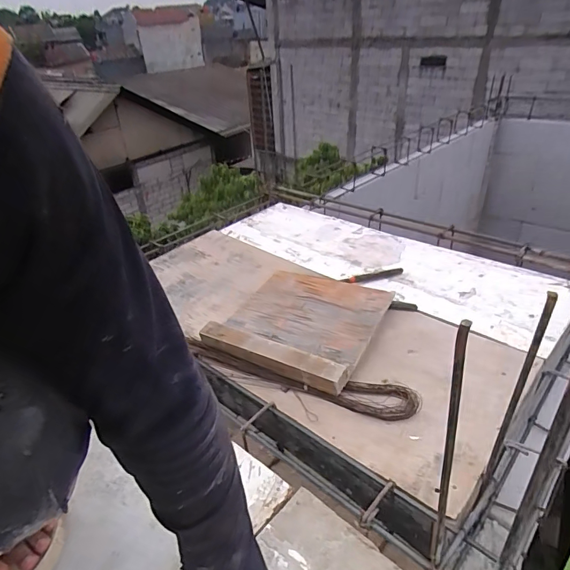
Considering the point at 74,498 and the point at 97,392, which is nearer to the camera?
the point at 97,392

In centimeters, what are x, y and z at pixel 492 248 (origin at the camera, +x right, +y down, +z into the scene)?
(49.3, -8.6, 101.5)

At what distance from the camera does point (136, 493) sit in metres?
0.57

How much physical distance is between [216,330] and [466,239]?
667 mm

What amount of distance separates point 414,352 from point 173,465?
1.718 ft

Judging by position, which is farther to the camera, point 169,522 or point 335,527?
point 335,527

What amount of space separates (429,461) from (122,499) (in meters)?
0.41

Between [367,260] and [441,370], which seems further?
[367,260]

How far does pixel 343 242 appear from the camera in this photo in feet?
3.71

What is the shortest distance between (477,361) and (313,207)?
75.9 cm

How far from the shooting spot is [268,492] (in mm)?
556

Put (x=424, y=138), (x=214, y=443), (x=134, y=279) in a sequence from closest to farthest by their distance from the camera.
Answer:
(x=134, y=279) < (x=214, y=443) < (x=424, y=138)

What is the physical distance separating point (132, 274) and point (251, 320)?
1.896 ft

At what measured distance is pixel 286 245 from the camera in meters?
1.14

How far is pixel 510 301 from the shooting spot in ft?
2.77

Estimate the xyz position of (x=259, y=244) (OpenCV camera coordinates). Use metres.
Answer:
(-0.069, -0.109, 1.155)

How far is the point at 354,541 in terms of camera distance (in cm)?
49.6

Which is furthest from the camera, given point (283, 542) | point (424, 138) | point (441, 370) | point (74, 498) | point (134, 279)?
point (424, 138)

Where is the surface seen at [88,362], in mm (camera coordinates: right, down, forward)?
(-121, 48, 264)

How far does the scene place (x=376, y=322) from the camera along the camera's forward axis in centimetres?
78.6

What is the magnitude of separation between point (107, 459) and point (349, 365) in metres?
0.39

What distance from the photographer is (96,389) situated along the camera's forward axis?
27.6 cm

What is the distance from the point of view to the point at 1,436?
228 mm
